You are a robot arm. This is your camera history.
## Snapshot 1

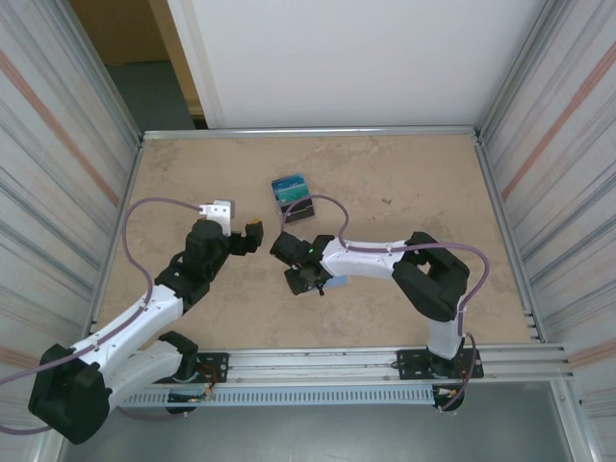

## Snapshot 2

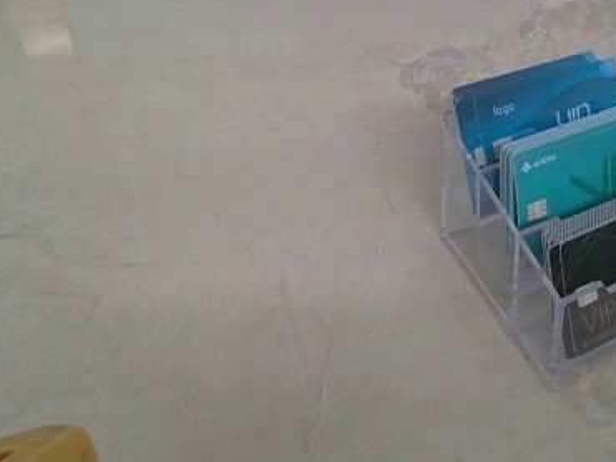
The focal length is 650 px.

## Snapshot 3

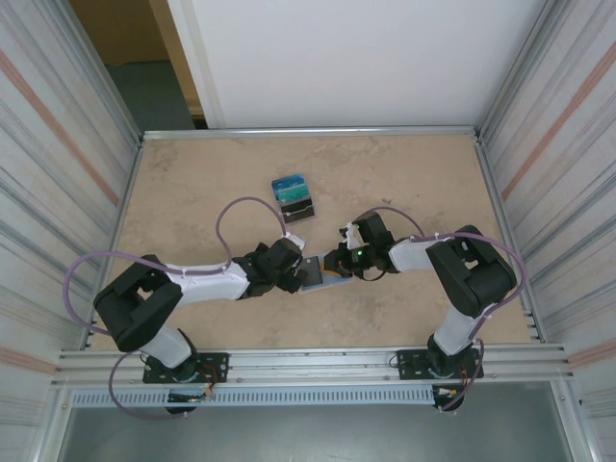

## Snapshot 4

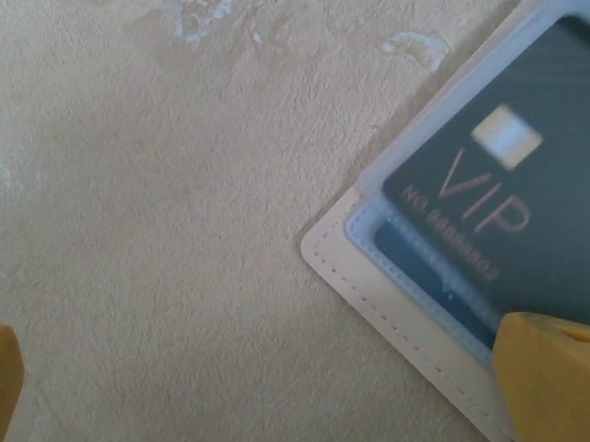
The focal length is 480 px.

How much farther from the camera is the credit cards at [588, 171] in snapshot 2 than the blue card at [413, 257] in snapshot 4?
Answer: 19.6 centimetres
